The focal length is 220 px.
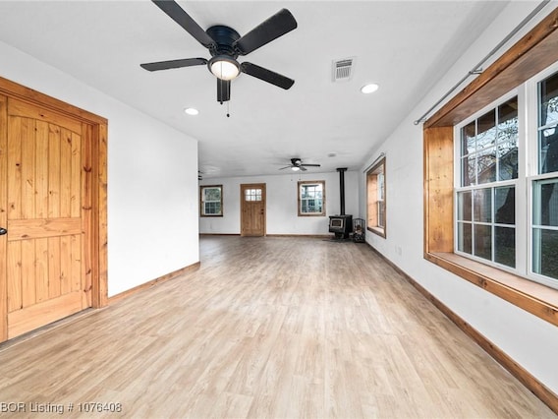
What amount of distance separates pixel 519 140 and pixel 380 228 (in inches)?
160

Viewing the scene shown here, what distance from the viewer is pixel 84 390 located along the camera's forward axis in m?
1.37

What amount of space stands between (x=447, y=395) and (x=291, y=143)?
4096 mm

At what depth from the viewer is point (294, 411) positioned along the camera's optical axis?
1198 mm

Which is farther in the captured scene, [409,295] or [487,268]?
[409,295]

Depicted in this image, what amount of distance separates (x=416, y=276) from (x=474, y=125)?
189 centimetres

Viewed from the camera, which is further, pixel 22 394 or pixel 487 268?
pixel 487 268

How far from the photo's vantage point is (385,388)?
134 centimetres

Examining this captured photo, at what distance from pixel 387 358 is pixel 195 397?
130 cm

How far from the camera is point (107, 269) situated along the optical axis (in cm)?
259

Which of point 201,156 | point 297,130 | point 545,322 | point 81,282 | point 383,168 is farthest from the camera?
point 201,156

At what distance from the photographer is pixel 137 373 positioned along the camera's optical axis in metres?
1.51

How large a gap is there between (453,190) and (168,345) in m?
3.17

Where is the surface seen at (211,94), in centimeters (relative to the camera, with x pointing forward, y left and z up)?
(260, 77, 132)

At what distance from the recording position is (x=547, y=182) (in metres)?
1.43

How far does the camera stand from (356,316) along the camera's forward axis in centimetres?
224

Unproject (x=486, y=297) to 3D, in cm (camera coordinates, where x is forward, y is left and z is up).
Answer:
(166, -158, -67)

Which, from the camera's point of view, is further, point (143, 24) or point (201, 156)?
point (201, 156)

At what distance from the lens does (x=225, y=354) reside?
1687 mm

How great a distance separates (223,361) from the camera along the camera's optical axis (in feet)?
5.28

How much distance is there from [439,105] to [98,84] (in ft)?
11.7

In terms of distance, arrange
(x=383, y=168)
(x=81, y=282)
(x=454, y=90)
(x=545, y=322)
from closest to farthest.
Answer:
1. (x=545, y=322)
2. (x=454, y=90)
3. (x=81, y=282)
4. (x=383, y=168)

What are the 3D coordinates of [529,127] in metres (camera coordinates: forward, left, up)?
(1.51, -1.73, 0.57)
